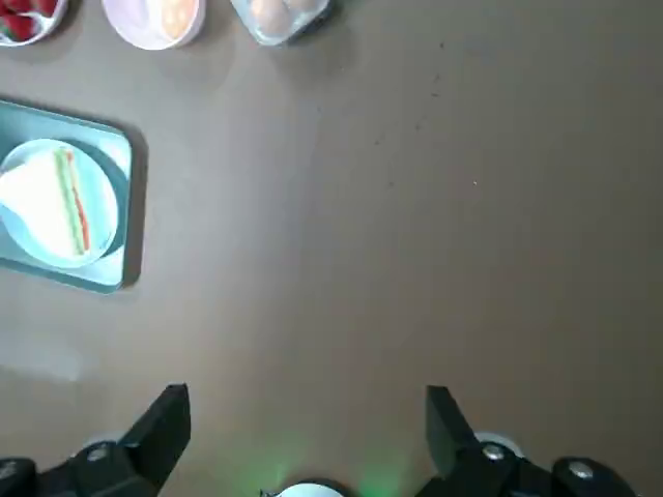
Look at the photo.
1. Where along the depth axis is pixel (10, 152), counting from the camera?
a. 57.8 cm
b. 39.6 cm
a.
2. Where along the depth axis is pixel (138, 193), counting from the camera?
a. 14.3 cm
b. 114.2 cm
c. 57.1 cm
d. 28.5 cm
c.
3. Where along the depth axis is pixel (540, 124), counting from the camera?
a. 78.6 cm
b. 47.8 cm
b.
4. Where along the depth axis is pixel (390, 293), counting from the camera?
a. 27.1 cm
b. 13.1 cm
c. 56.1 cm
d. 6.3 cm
c.
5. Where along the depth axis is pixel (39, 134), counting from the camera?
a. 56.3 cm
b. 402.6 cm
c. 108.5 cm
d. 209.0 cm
a.
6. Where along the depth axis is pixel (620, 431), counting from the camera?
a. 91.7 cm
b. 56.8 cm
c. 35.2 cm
b.
